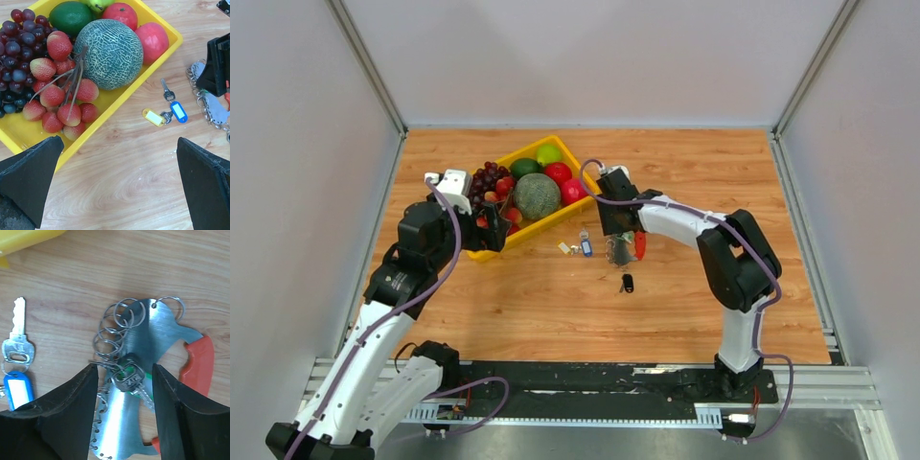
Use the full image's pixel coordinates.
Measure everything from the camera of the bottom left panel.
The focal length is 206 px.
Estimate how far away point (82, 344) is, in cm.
16.4
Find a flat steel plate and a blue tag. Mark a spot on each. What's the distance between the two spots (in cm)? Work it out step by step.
Flat steel plate: pixel (149, 330), depth: about 15.9 cm
Blue tag: pixel (19, 393), depth: about 16.7 cm
Gap in the image plane: about 11.6 cm
Depth gap = 16.7 - 15.9 = 0.8 cm
Total distance = sqrt(gap in the image plane^2 + depth gap^2) = sqrt(11.6^2 + 0.8^2) = 11.6 cm
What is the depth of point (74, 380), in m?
0.108
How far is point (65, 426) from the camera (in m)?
0.074
